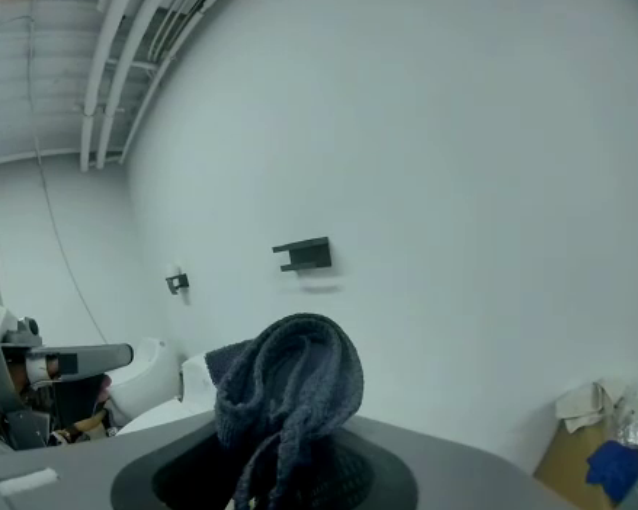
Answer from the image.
Give me the range from the camera to the surface at (x=79, y=167). Reply in plain English.
150cm from the camera.

Give me the range from the camera to the dark blue cloth at pixel (x=291, y=374). Reply in plain English.
8cm from the camera.

Give me the range from the camera to the surface at (x=70, y=227). Reply in plain English.
137cm from the camera.

Give me the range from the camera to the surface at (x=176, y=365). Reply in plain English.
144cm from the camera.

Give me the range from the camera to the surface at (x=196, y=366). Reply in plain English.
84cm from the camera.

Give me the range from the camera to the surface at (x=96, y=310). Reply in plain English.
146cm from the camera.

The surface at (x=241, y=288) and the surface at (x=137, y=160): which one is nearer to the camera? Reply in plain English.
Pretty sure it's the surface at (x=241, y=288).

